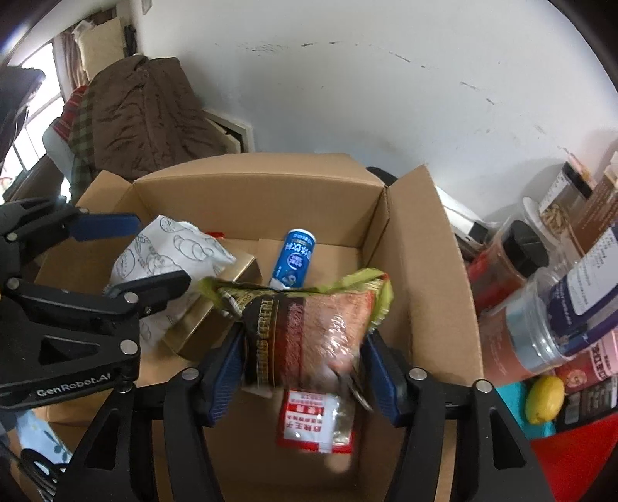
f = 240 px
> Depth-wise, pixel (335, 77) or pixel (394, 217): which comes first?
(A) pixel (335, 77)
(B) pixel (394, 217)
(B) pixel (394, 217)
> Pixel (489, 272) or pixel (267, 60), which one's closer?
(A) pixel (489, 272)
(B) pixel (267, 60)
(A) pixel (489, 272)
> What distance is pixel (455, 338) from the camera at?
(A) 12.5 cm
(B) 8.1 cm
(B) 8.1 cm
